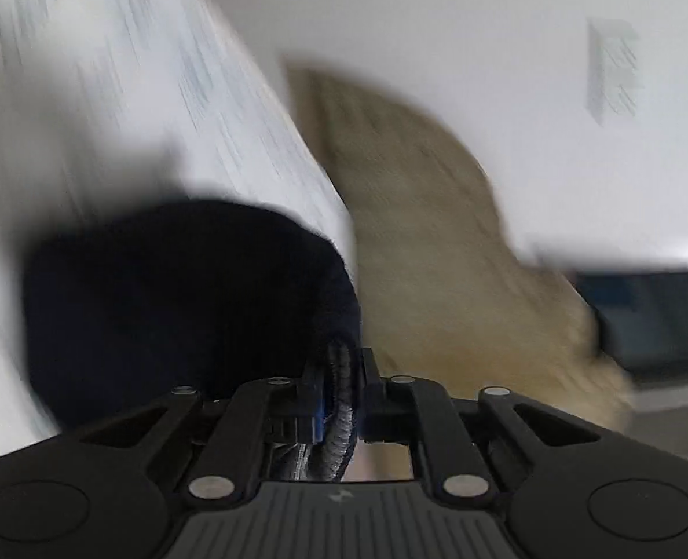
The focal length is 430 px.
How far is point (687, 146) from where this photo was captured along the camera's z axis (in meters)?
0.635

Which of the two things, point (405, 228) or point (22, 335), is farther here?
point (405, 228)

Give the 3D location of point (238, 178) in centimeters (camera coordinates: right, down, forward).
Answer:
(-8.3, -7.8, 32.5)

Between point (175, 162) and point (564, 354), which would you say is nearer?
point (175, 162)

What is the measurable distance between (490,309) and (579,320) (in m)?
0.221

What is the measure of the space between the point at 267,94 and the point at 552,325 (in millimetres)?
767

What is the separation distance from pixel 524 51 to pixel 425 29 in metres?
0.179

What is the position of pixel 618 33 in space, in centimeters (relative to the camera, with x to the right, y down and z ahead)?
(50.1, -43.4, 57.2)

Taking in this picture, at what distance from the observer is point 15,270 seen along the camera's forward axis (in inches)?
5.54

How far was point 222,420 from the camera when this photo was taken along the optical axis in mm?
81

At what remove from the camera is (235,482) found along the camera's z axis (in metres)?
0.062

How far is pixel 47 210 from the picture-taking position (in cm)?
15.5

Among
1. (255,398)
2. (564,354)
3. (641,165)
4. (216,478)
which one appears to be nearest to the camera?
(216,478)

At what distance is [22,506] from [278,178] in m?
0.379

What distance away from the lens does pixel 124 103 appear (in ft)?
0.645

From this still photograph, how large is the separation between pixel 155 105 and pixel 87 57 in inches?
2.40

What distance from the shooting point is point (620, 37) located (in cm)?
57.4

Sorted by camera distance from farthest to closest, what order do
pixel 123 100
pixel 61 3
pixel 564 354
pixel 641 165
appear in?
1. pixel 564 354
2. pixel 641 165
3. pixel 123 100
4. pixel 61 3

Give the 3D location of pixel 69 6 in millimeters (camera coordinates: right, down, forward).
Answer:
(-130, -127, 143)

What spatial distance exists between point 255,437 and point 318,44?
72.1cm

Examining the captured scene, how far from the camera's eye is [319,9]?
0.621 metres

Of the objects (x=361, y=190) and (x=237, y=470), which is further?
(x=361, y=190)

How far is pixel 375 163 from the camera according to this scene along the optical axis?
2.391 ft
